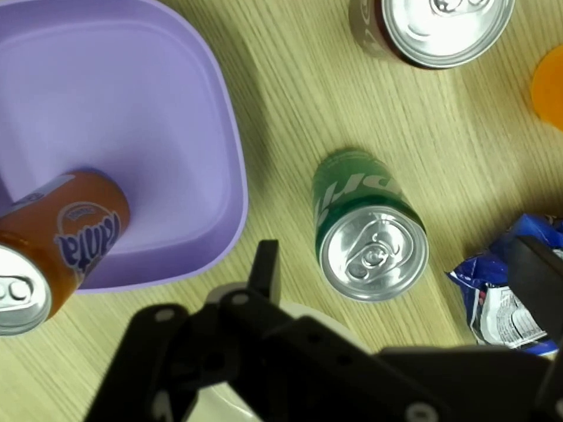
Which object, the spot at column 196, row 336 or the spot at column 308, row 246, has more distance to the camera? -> the spot at column 308, row 246
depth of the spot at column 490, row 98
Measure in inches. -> approximately 11.0 inches
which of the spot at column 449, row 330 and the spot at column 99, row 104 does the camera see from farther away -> the spot at column 449, row 330
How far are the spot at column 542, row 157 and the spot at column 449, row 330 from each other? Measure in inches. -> approximately 6.1 inches
